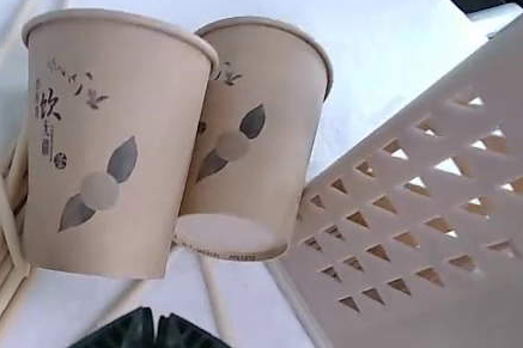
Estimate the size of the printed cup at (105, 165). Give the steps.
Physical size ≈ 8.3 cm
Endpoints: (93, 274), (124, 13)
Size in the image = √((124 − 93)² + (274 − 13)²) = 263 px
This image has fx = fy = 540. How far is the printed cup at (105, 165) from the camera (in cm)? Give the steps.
Depth = focal length × physical size / size in the image = 540 × 8.3 / 263 = 17.0 cm
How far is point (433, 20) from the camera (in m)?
0.427
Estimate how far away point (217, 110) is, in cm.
20.9
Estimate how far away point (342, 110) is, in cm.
34.4
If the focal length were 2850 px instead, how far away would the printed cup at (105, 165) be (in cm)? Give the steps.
Depth = focal length × physical size / size in the image = 2850 × 8.3 / 263 = 89.9 cm
